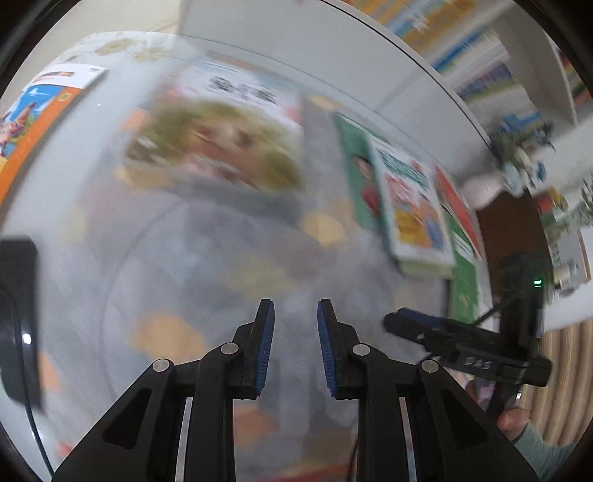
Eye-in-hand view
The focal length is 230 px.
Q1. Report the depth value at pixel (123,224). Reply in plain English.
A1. Somewhere near 0.145 m.

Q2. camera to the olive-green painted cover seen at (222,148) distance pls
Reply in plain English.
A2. About 0.183 m.

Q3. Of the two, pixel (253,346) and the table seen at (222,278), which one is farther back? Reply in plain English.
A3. The table seen at (222,278) is the farther one.

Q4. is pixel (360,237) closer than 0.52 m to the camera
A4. yes

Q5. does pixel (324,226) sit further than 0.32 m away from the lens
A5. no

